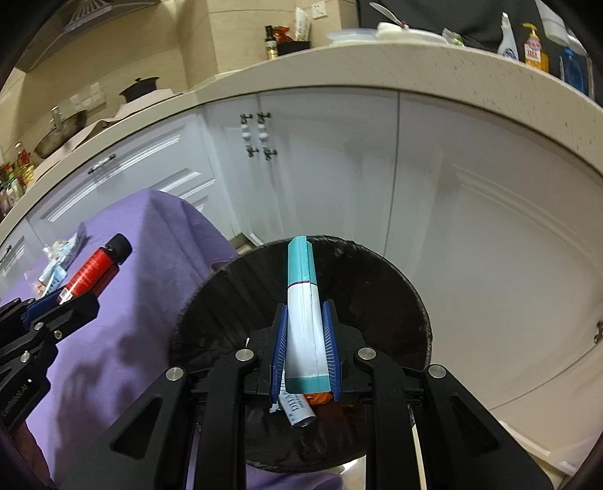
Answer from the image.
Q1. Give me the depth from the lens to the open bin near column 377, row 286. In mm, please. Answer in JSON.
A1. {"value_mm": 275}

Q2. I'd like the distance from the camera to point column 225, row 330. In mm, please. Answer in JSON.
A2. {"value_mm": 294}

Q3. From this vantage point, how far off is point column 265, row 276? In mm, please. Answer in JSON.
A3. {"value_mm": 316}

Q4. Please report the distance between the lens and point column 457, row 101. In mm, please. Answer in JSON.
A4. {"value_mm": 166}

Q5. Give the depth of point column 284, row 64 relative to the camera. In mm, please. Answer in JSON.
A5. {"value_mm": 283}

